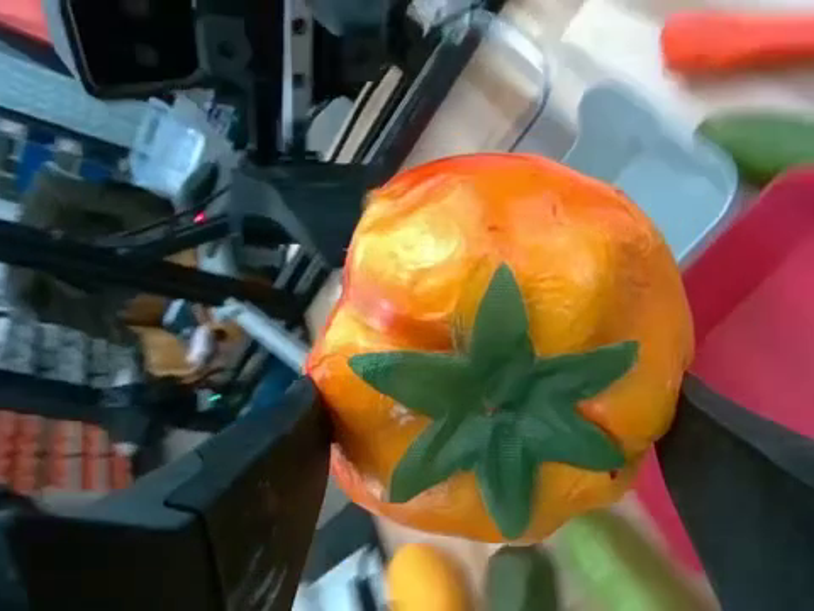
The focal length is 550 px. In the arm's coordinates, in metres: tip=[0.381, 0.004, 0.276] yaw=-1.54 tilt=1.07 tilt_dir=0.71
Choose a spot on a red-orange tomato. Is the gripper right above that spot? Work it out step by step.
Red-orange tomato: pixel (504, 347)
Going straight down, the gripper lands at: (494, 402)
Offset right in the picture ~ 0.020 m
Offset up in the picture ~ 0.003 m
Picture right, in the arm's axes = (cos(yaw), sin(yaw)) = (cos(-1.54), sin(-1.54)) = (0.031, -1.000)
Picture up, in the arm's axes = (-sin(yaw), cos(yaw)) = (1.000, 0.031)
Move = offset right * picture right + offset up * picture up = 0.020 * (0.031, -1.000) + 0.003 * (1.000, 0.031) = (0.004, -0.020) m
Target = tip + move = (0.381, 0.004) + (0.004, -0.020) = (0.385, -0.016) m
Length of the move = sqrt(0.004**2 + (-0.020)**2) = 0.02040 m
Lined up (within 0.02 m)? 0.02040 >= 0.02, so no
